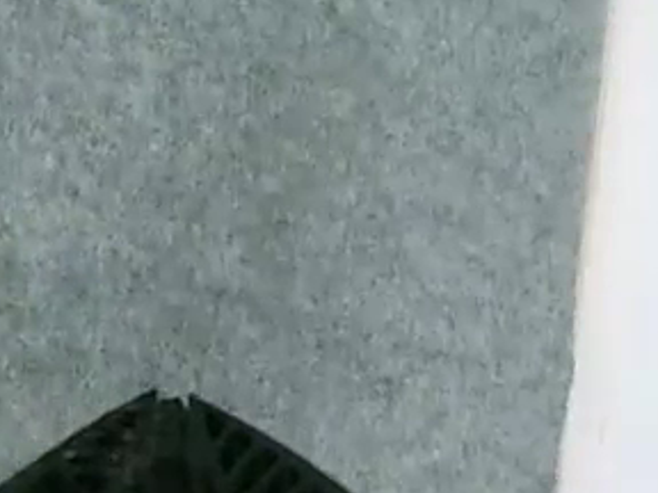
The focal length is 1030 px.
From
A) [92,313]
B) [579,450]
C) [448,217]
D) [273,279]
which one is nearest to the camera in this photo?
[92,313]

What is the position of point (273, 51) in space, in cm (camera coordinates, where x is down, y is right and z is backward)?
(-6.6, -1.9, -35.9)

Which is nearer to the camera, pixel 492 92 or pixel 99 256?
pixel 99 256

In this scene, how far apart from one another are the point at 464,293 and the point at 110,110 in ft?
0.557

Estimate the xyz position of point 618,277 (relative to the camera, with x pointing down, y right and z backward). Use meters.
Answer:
(0.014, 0.125, -0.472)

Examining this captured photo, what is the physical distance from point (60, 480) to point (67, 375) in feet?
0.643

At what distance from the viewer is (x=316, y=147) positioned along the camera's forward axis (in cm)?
37.0

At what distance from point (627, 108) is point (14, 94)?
0.289m

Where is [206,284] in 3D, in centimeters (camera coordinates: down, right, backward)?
(1.2, -4.0, -33.6)

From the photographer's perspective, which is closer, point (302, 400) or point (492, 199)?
point (302, 400)

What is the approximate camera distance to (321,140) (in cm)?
37.2

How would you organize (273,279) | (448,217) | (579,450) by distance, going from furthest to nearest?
(579,450) → (448,217) → (273,279)

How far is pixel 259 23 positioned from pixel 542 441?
215 millimetres

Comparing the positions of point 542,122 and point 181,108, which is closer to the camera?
point 181,108

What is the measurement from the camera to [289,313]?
1.178 ft

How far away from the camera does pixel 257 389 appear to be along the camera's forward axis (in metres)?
0.349

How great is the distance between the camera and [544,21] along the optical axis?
17.85 inches

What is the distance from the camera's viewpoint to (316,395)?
36.6cm

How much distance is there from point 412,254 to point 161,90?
0.123 meters

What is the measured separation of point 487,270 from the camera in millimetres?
429

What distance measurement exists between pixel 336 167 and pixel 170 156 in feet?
0.233

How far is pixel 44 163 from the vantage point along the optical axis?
299 millimetres

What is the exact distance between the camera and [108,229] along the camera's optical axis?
0.312 metres
